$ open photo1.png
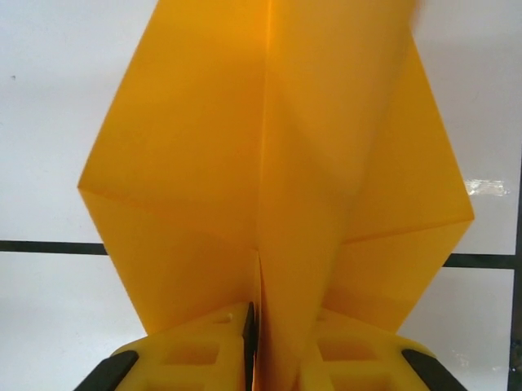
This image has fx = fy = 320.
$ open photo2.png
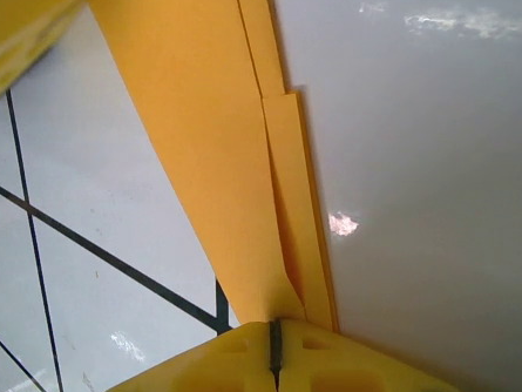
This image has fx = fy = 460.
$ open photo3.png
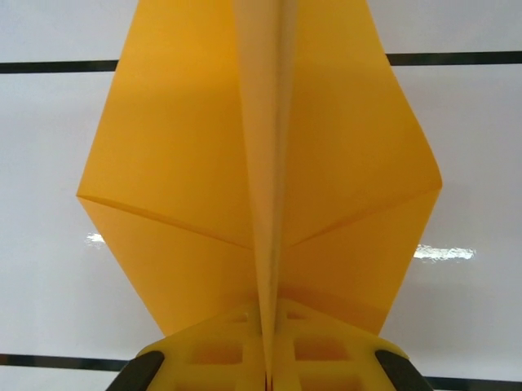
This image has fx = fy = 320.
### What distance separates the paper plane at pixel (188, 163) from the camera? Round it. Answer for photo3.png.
4 inches.

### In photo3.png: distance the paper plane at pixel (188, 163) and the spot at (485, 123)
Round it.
4 inches.

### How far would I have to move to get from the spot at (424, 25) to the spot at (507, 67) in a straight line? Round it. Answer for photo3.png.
1 inch.

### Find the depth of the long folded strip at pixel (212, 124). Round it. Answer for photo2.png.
4 inches.

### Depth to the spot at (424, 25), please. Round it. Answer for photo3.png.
4 inches.

